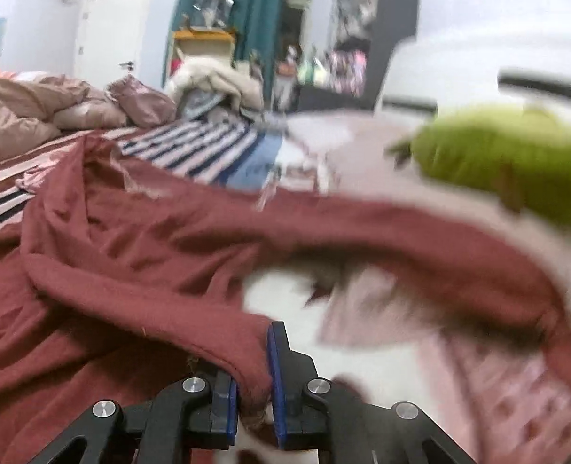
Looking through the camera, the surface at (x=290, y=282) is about 11 inches away.
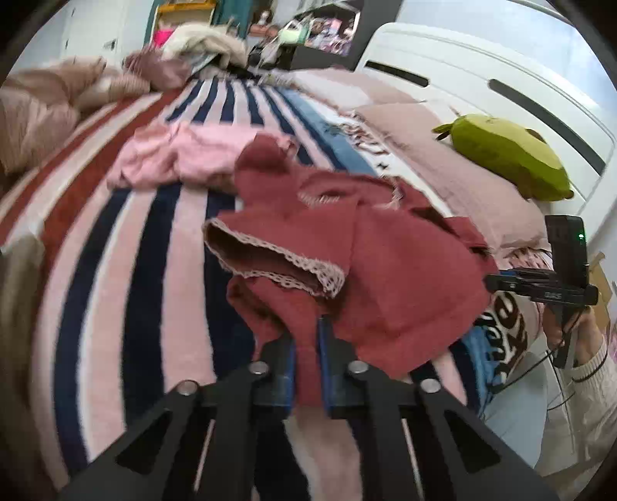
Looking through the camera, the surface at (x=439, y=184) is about 16 inches away.
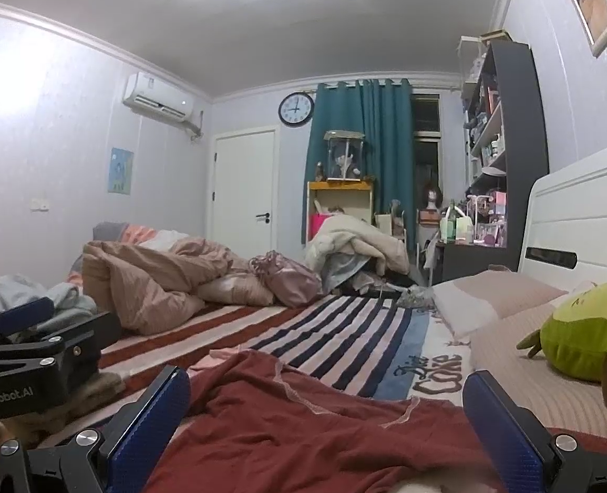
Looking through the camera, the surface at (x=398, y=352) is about 32 inches away.
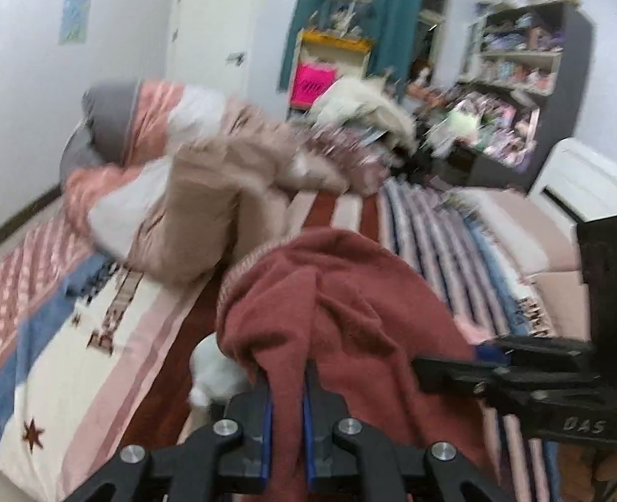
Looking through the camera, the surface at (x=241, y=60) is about 98 inches away.
